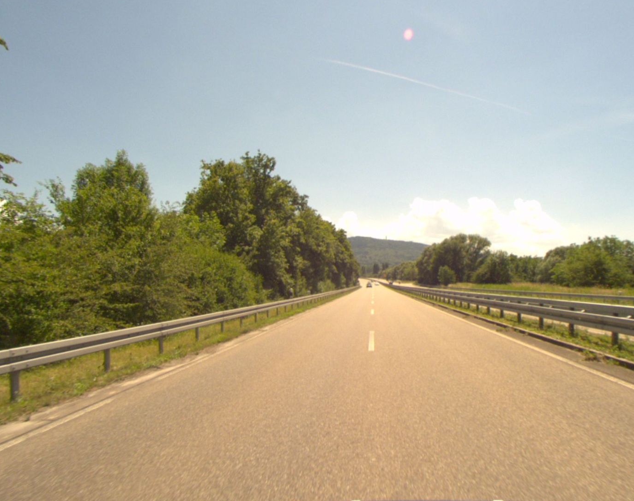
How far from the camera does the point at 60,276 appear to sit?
11392 mm

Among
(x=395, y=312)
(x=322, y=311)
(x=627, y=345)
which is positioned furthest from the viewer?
(x=322, y=311)

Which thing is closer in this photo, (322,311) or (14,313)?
(14,313)

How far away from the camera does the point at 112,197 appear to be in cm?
1786

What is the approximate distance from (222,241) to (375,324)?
13776mm

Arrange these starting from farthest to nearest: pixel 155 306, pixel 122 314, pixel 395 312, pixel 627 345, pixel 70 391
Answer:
pixel 395 312
pixel 155 306
pixel 122 314
pixel 627 345
pixel 70 391

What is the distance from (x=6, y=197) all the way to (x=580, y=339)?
46.9ft

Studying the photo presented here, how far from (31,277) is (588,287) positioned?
45.9m

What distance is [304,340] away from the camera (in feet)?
41.4

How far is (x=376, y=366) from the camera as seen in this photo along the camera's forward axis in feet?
26.9

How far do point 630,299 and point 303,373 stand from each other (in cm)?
3534

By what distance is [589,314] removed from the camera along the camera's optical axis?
29.9 ft

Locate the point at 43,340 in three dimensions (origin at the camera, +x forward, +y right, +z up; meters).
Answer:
(9.14, -5.59, -1.89)

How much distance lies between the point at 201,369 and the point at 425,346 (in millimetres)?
5293

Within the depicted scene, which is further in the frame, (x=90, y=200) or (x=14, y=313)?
(x=90, y=200)

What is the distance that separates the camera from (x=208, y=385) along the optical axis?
7.27 meters

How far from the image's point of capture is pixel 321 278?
57912 mm

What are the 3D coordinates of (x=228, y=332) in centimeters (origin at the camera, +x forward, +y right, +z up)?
(1472, -298, -288)

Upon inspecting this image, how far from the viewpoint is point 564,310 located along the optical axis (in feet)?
37.1

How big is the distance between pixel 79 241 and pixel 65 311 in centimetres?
269

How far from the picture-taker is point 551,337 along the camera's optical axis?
9790 mm

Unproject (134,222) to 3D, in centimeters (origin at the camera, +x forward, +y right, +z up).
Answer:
(1549, -623, 90)

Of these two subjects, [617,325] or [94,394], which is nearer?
[94,394]
